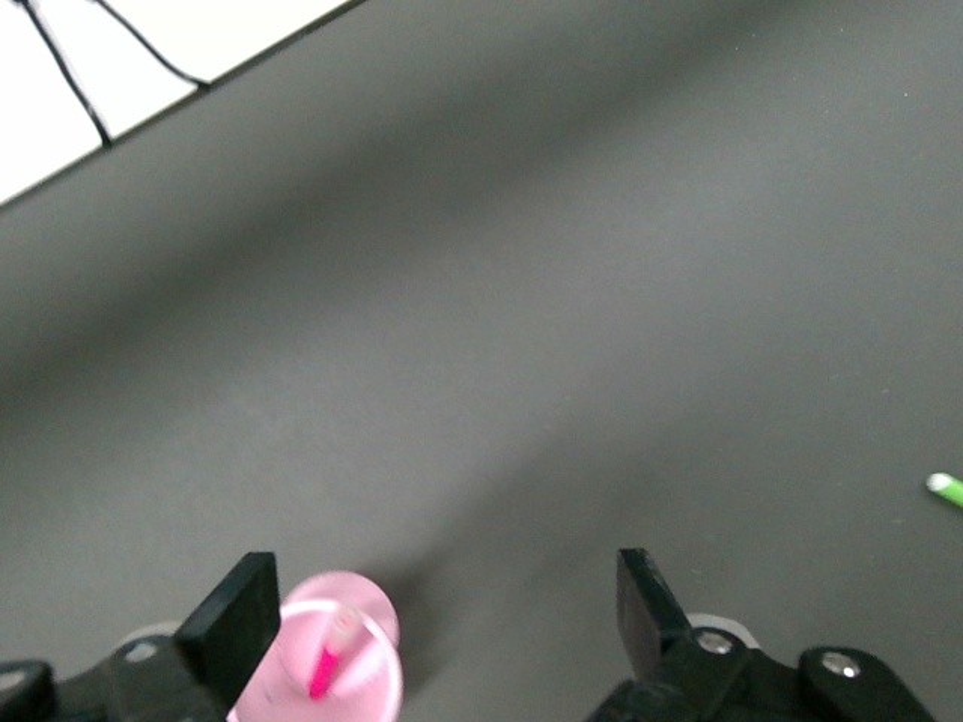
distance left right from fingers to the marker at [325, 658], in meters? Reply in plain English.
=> About 0.090 m left.
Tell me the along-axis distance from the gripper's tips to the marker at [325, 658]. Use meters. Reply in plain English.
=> Around 0.186 m forward.
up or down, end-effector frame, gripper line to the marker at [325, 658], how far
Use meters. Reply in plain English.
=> Jog 0.136 m down.
